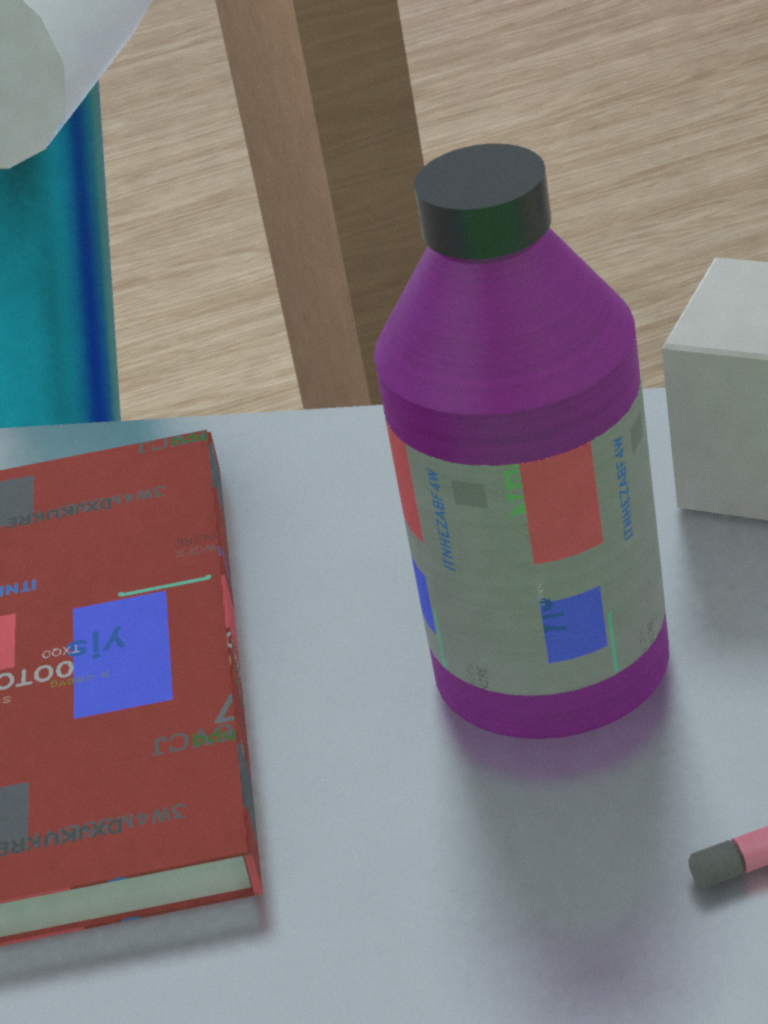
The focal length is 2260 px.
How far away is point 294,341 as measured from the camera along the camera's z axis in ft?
7.597

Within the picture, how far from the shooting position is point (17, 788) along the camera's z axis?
567 millimetres

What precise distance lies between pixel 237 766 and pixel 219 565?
0.083 m

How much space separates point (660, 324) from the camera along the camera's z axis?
264.6cm

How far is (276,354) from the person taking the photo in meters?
2.725

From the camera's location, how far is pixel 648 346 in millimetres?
2613

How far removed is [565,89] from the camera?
316.1 centimetres

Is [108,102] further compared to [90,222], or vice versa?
[108,102]

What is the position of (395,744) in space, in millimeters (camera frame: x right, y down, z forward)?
(3, 60, 580)

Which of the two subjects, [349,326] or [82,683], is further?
[349,326]

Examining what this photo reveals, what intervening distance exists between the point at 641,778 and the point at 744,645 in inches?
2.15

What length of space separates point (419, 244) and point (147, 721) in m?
1.345

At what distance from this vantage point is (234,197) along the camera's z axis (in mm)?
3060

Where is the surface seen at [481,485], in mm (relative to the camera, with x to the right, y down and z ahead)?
(23, -6, 527)

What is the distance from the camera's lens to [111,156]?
10.550ft

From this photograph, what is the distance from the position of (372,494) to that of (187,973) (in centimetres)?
18.5

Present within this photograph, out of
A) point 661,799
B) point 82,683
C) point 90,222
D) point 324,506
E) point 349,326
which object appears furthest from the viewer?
point 349,326

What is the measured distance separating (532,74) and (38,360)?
100.00 inches

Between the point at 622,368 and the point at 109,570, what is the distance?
0.588 feet

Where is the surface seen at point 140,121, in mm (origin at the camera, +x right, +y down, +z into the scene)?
(-355, -569, 3291)

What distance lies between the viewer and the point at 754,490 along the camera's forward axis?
2.045ft

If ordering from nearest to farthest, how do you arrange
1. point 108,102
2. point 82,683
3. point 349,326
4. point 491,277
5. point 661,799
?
1. point 491,277
2. point 661,799
3. point 82,683
4. point 349,326
5. point 108,102

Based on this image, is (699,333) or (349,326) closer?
(699,333)
